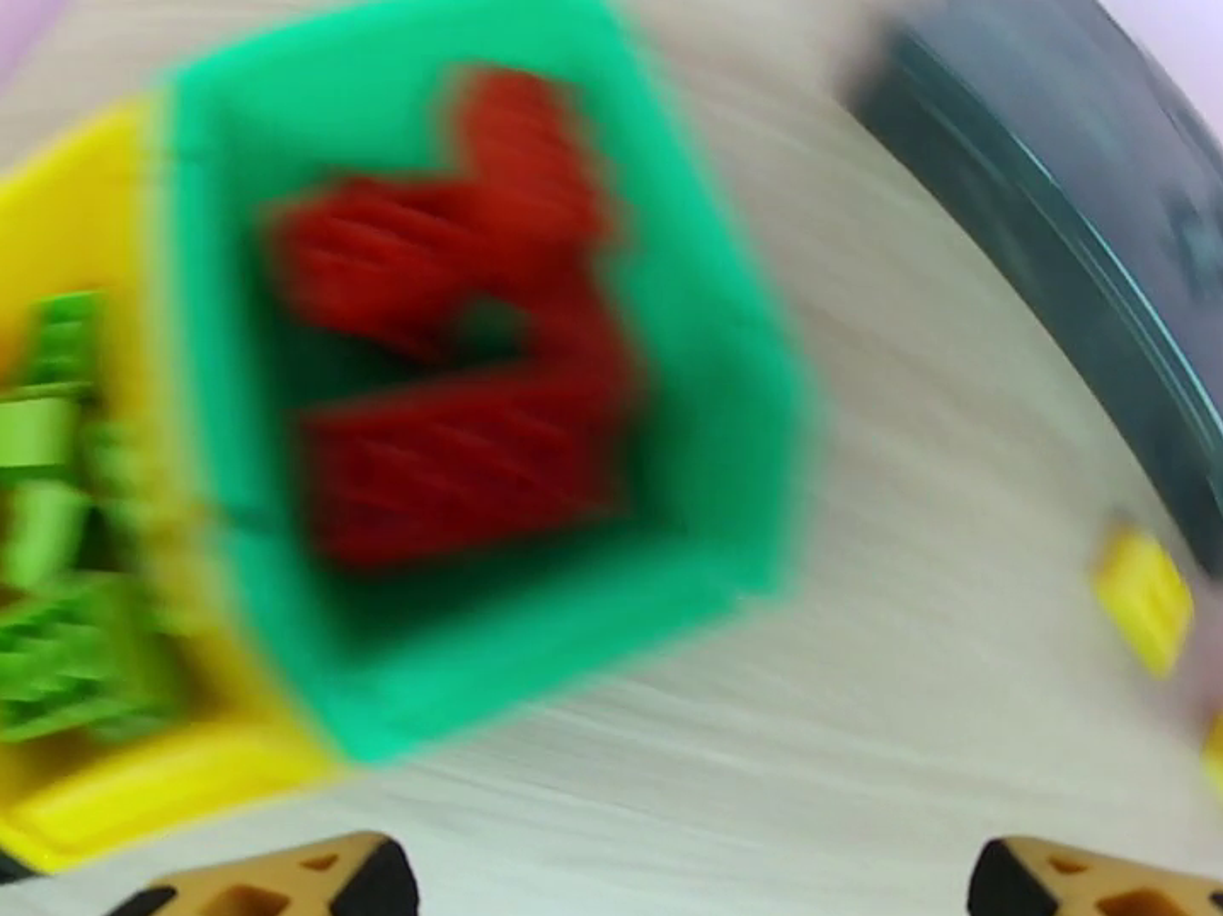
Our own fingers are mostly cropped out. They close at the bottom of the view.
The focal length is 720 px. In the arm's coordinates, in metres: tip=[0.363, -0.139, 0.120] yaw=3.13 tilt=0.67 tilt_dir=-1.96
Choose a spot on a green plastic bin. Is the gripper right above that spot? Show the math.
Green plastic bin: at (757, 424)
Spot straight below the gripper: (580, 751)
Offset right in the picture ≈ 0.027 m
Offset up in the picture ≈ 0.078 m
Picture right, in the arm's axes = (cos(yaw), sin(yaw)) = (cos(3.13), sin(3.13)) = (-1.000, 0.012)
Picture up, in the arm's axes = (-sin(yaw), cos(yaw)) = (-0.012, -1.000)
Move = offset right × picture right + offset up × picture up = 0.027 × (-1.000, 0.012) + 0.078 × (-0.012, -1.000) = (-0.028, -0.078) m
Target = tip + move = (0.363, -0.139) + (-0.028, -0.078) = (0.335, -0.217) m
Distance to move = √((-0.028)² + (-0.078)²) = 0.083 m
Lined up (within 0.02 m)? 0.083 ≥ 0.02, so no
